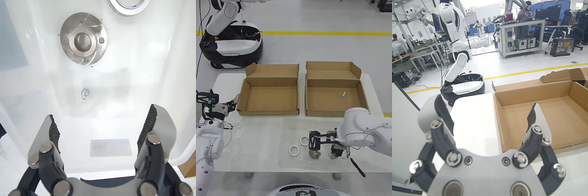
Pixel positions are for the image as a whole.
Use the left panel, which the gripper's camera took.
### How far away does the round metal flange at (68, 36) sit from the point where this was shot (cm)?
12.9 centimeters.

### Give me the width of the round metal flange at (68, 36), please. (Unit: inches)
2.2 inches.

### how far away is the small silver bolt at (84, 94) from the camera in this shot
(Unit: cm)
17.4 centimeters.

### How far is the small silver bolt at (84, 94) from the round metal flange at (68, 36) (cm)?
7.6 centimeters.

